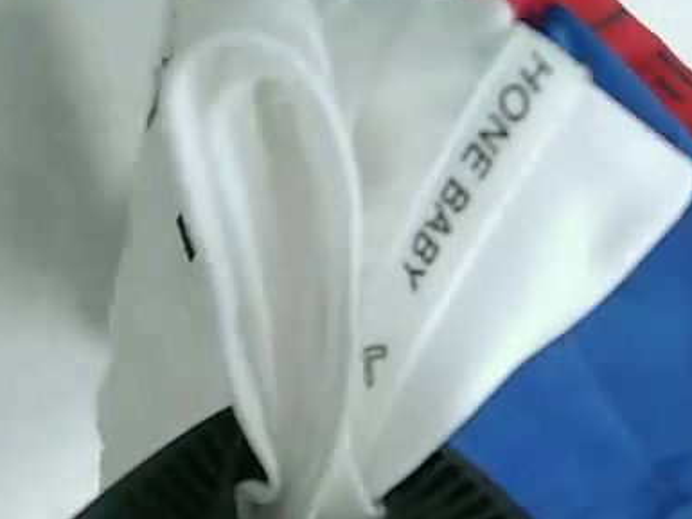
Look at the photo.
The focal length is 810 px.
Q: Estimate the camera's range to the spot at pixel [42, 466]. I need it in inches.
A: The spot at pixel [42, 466] sits about 10.3 in away.
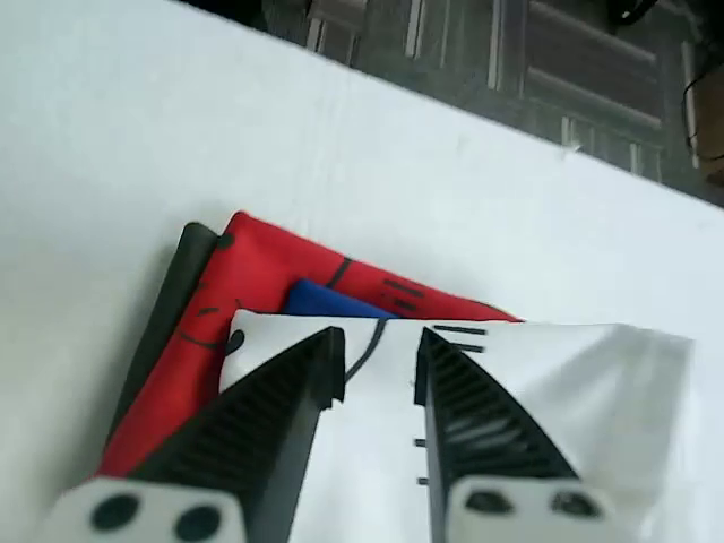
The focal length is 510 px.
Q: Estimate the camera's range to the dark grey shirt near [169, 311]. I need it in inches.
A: The dark grey shirt near [169, 311] sits about 8.0 in away.
